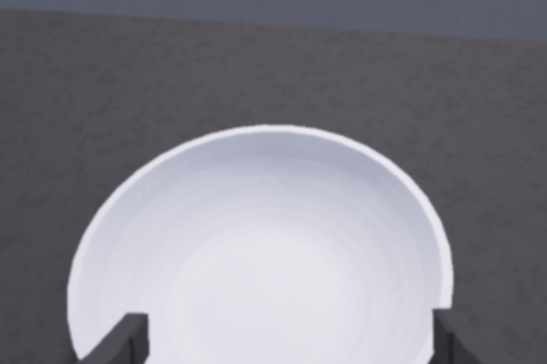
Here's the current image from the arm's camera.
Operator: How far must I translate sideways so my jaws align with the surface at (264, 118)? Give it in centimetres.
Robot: 1.2 cm left
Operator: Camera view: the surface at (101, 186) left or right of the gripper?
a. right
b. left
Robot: b
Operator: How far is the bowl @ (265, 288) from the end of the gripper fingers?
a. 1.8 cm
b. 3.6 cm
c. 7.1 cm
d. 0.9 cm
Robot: c
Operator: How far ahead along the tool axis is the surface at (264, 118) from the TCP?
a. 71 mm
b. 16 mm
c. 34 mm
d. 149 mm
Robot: d
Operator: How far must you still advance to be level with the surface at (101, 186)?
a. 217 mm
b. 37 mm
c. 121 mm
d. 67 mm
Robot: c
